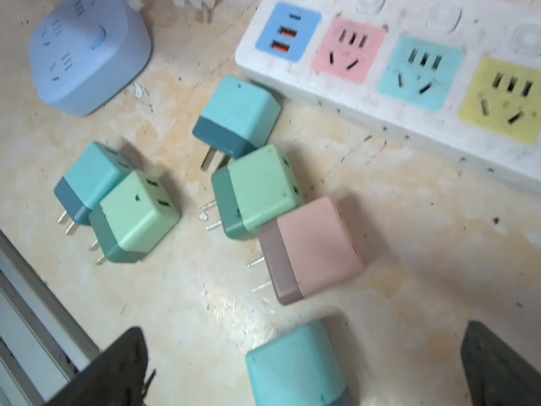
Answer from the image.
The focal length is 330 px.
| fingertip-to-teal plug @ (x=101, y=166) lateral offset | 14 centimeters to the left |
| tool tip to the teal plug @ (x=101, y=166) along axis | 14 centimeters |
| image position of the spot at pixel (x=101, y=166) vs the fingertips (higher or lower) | higher |
